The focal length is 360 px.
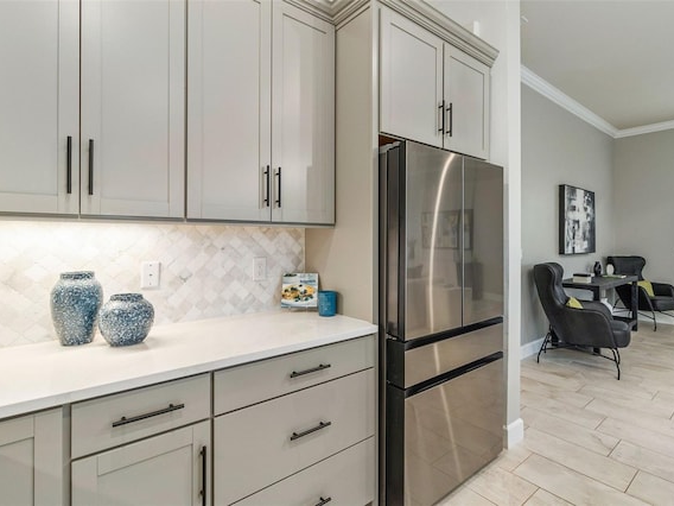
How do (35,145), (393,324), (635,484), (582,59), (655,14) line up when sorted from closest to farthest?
1. (35,145)
2. (393,324)
3. (635,484)
4. (655,14)
5. (582,59)

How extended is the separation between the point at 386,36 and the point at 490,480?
244cm

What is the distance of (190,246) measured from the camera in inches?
70.2

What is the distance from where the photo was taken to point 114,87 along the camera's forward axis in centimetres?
131

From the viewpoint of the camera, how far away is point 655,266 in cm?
582

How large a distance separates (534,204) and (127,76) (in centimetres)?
422

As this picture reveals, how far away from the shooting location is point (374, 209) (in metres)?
1.72

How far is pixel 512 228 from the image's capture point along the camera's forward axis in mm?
2385

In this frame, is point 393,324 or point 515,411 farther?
point 515,411

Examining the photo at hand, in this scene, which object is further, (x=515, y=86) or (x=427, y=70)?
(x=515, y=86)

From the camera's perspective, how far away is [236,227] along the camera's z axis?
194 cm

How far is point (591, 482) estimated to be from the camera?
6.66 ft

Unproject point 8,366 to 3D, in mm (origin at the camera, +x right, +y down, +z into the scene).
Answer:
(-1049, 362, 1165)

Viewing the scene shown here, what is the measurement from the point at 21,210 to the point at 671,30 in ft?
16.7

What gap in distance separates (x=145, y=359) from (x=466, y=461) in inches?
68.6

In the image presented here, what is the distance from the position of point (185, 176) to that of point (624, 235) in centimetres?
722

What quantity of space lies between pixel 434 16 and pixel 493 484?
101 inches

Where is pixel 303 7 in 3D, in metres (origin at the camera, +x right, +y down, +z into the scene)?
(-0.17, -1.21, 1.79)

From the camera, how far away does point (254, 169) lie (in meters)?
1.65

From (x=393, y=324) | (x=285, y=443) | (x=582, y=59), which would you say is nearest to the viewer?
(x=285, y=443)

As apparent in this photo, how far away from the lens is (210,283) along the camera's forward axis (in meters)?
1.84

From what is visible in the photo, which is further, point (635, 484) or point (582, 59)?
point (582, 59)

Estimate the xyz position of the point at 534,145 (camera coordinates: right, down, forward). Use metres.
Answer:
(2.32, -1.26, 4.25)
